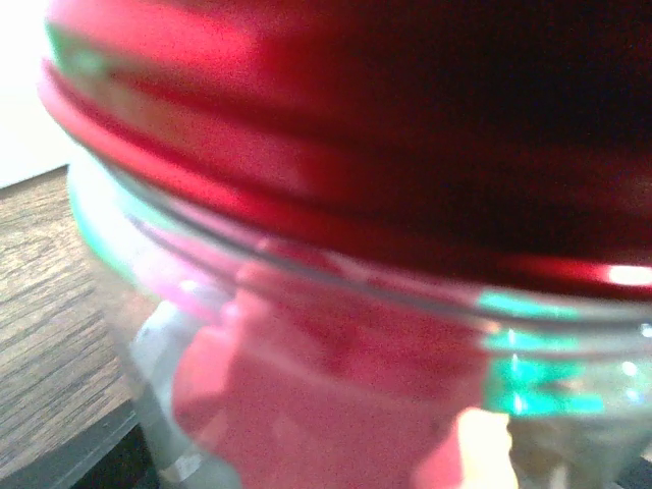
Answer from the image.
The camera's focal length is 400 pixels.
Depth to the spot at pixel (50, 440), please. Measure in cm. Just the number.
11.0

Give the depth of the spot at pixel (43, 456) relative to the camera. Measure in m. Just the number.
0.105

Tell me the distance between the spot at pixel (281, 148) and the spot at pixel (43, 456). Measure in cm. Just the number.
11.4

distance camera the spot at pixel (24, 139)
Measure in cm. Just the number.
17.7

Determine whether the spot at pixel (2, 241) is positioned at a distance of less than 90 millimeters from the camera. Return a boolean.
false

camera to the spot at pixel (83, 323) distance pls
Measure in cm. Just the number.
14.1

